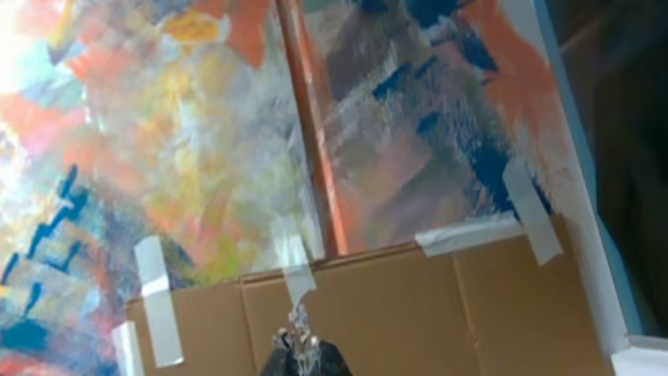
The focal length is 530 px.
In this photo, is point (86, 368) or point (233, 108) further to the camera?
point (233, 108)

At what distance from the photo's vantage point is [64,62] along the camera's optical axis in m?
1.046

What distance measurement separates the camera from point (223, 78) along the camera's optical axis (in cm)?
108.0

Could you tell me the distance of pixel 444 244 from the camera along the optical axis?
3.193ft

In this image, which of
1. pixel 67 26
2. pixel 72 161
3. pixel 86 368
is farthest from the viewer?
pixel 67 26

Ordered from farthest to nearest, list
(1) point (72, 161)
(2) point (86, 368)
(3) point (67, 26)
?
(3) point (67, 26)
(1) point (72, 161)
(2) point (86, 368)

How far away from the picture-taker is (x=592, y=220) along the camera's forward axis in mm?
995

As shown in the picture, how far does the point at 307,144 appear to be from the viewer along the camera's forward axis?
1.057 metres

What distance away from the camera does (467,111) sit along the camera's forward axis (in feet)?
3.509

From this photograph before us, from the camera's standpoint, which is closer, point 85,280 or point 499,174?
point 85,280

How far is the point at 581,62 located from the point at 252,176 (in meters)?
0.691

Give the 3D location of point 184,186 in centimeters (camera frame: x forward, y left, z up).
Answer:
(101.7, 29.5, 0.3)

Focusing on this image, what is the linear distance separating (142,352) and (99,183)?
1.104 feet

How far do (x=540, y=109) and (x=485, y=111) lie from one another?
0.106 meters

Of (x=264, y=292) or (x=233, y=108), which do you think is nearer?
(x=264, y=292)

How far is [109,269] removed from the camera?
961 millimetres

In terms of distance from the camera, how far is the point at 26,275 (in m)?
0.940

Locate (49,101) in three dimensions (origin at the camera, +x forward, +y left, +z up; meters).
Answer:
(1.024, 0.576, 0.175)

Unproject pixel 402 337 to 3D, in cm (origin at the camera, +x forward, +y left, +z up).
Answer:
(92.6, -11.7, -26.1)

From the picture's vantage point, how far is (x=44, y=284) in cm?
94.1

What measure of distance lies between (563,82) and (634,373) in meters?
0.549

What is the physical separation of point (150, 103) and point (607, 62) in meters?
0.912

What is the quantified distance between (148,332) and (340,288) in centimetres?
35.1
